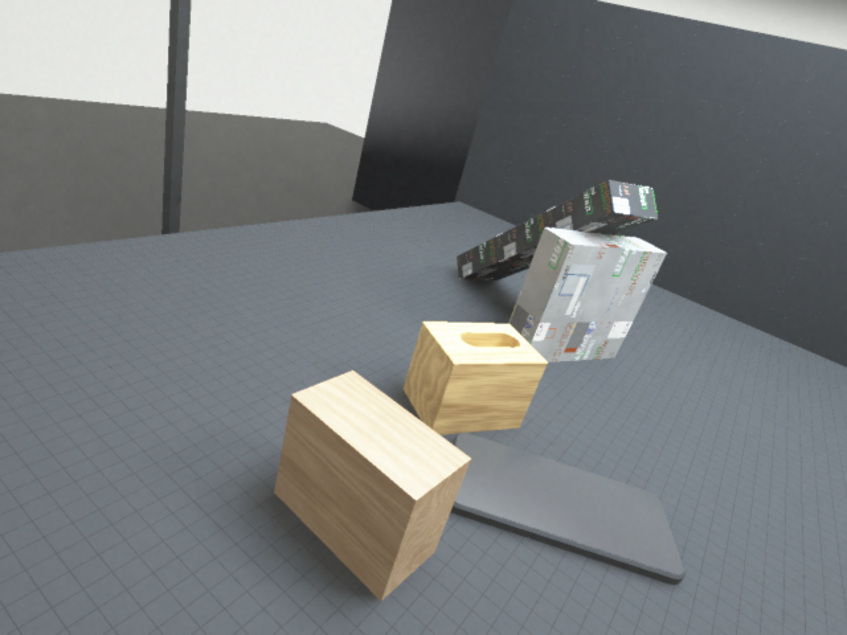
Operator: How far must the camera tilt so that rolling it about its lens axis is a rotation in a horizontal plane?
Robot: ~64°
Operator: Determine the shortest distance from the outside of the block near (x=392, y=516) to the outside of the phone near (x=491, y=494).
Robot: ~28 mm
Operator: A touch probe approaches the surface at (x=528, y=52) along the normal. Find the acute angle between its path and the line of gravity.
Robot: ~90°
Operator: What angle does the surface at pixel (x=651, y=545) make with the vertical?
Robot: ~90°
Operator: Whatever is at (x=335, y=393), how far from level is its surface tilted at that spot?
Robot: ~0°
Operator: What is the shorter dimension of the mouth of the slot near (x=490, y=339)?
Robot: ~20 mm
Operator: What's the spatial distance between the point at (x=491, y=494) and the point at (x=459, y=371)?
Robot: ~79 mm
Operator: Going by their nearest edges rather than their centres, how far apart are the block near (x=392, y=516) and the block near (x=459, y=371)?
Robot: ~73 mm
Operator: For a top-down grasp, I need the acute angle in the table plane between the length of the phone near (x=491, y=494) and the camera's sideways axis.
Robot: ~10°
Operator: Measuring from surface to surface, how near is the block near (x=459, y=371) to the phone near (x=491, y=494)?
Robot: ~7 mm
